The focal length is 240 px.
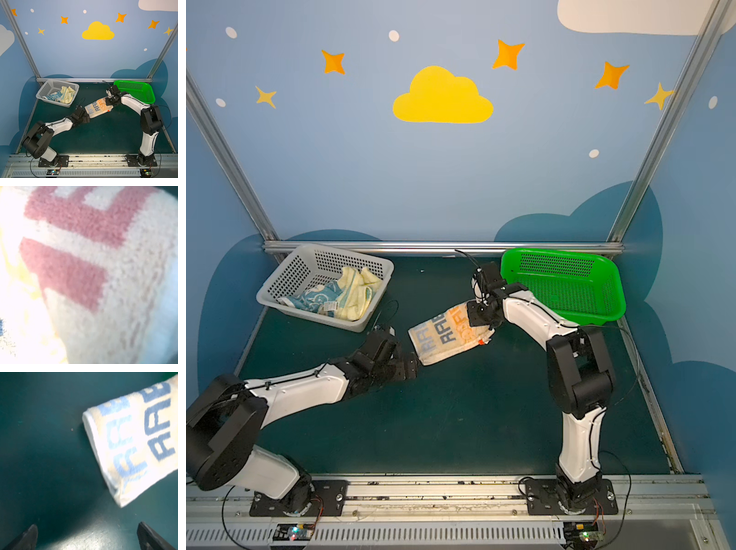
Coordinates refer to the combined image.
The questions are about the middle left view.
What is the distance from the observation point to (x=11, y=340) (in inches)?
6.81

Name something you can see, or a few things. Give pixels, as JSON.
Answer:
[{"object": "striped towel", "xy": [9, 271]}]

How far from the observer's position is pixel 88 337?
0.267 feet

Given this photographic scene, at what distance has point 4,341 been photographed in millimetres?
174

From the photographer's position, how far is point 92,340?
0.08 meters
